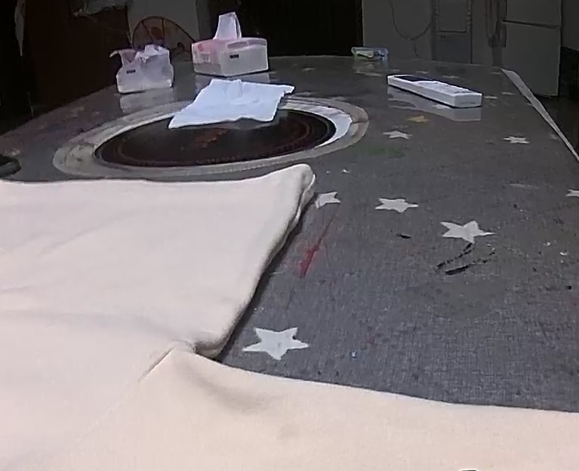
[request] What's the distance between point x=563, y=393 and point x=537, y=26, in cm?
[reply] Approximately 459.7 centimeters.
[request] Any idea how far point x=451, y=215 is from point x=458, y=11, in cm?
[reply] Approximately 467.9 centimeters.
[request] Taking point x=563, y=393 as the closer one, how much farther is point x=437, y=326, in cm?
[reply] Approximately 4.3 centimeters.
